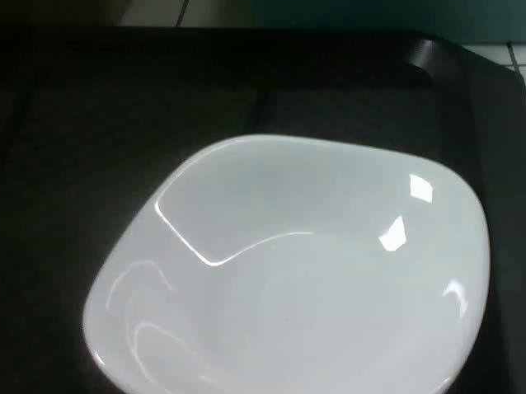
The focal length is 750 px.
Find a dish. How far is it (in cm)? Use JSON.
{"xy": [291, 274], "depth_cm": 29.0}
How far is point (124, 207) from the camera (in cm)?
32.6
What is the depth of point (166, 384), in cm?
23.5
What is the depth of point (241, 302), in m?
0.280
